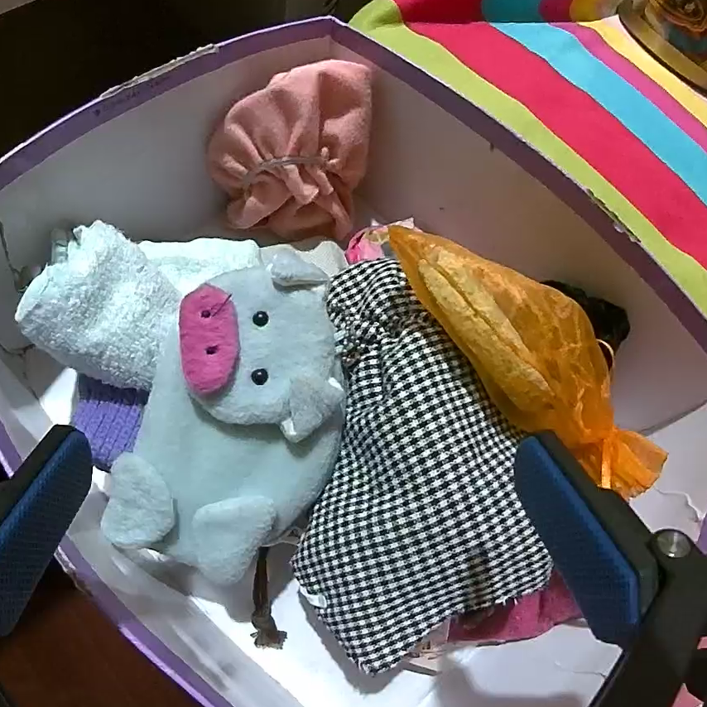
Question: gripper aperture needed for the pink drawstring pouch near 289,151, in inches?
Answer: 3.4

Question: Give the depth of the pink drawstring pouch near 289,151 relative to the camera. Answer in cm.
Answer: 26.3

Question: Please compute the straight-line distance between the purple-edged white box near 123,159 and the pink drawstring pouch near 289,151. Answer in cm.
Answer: 8.6

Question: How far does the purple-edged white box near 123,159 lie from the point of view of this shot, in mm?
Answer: 244

